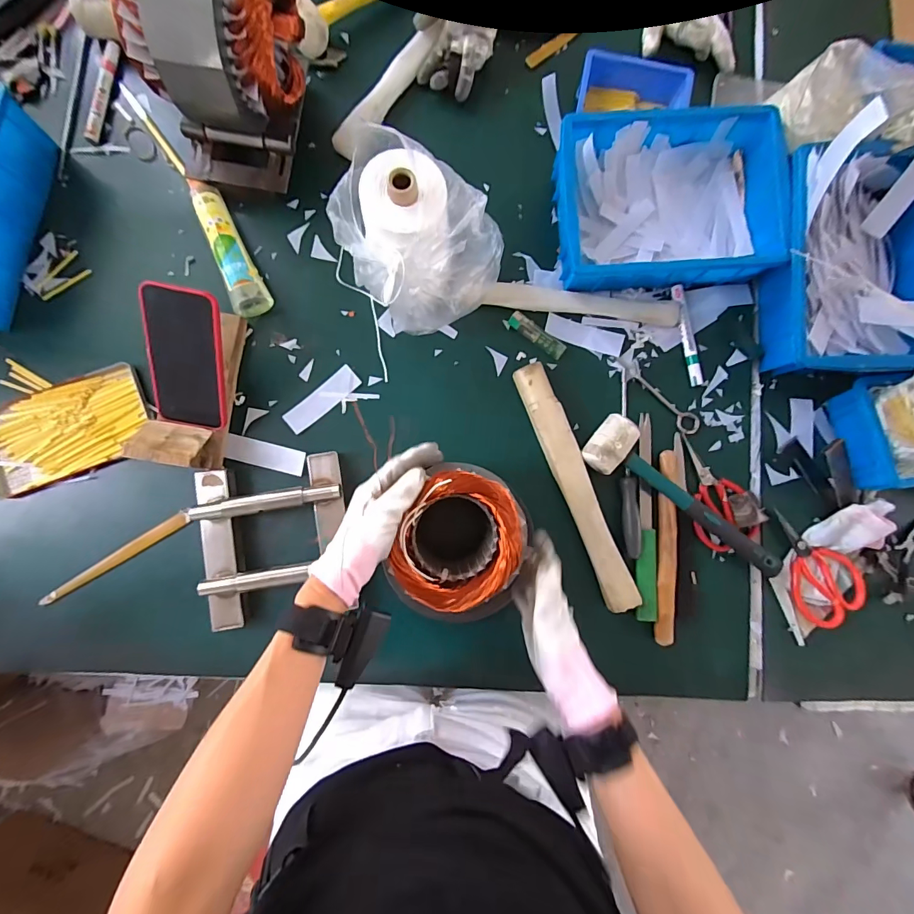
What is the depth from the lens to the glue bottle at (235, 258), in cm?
55.4
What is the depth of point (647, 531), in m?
0.555
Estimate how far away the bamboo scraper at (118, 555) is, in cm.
53.1
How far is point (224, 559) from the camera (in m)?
0.502
